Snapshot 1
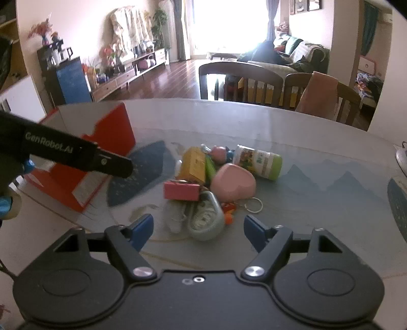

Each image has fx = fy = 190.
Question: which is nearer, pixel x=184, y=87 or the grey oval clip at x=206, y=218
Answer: The grey oval clip at x=206, y=218.

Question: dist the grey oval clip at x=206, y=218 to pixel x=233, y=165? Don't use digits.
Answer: Ten centimetres.

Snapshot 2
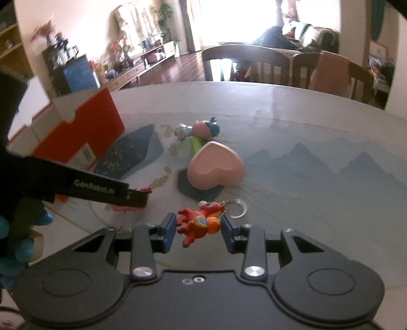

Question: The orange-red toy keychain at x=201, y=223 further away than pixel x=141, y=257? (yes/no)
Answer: Yes.

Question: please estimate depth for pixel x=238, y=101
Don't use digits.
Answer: Forty centimetres.

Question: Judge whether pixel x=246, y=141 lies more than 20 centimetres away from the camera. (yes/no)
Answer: Yes.

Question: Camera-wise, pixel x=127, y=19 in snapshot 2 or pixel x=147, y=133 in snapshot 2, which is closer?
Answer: Pixel x=147, y=133 in snapshot 2.

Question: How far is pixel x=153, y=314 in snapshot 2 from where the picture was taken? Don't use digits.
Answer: Four centimetres.

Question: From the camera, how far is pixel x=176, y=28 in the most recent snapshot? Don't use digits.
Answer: Three hundred fifty-one centimetres.

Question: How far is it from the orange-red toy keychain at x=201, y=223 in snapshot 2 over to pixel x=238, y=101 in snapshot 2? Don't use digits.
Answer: Thirty-four centimetres.

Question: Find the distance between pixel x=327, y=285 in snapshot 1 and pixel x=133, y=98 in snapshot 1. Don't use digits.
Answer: Three hundred six centimetres.

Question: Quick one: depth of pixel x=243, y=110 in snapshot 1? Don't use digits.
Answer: Fifty-one centimetres.

